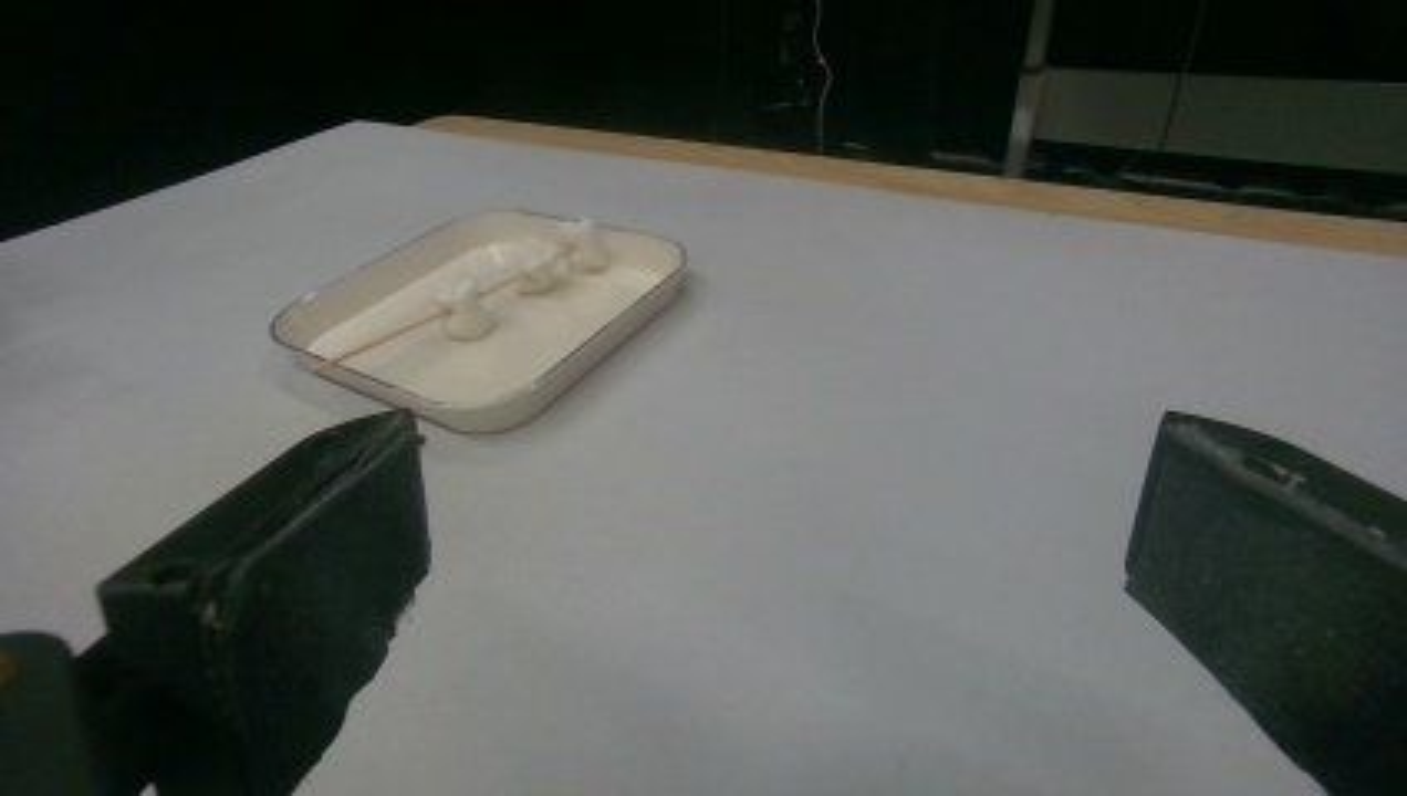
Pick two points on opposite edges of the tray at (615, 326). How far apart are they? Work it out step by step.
True size: about 15.7 cm
Opposite edges: (353, 388), (659, 235)
Size in pixels = sqrt((659 - 353)^2 + (388 - 235)^2) = 342 px
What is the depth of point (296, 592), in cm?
6.3
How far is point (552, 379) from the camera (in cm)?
27.2
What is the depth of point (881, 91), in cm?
172.9
